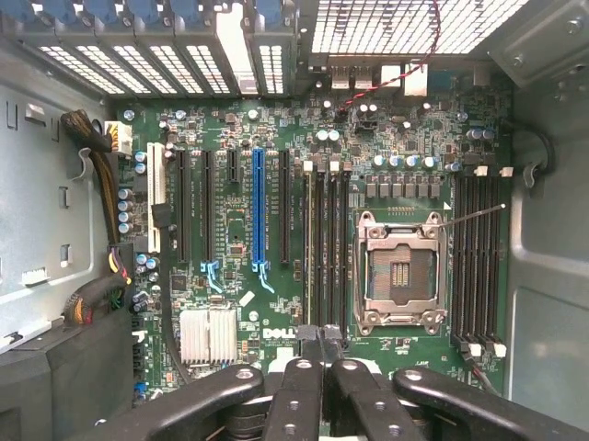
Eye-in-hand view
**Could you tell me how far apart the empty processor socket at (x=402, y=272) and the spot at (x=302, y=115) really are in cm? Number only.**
15.2

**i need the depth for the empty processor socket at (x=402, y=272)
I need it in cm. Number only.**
29.8

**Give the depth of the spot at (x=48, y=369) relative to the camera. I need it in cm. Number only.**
18.3

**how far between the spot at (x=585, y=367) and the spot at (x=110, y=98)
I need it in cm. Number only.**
38.6

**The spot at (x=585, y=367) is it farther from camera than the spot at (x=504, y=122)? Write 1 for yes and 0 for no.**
0

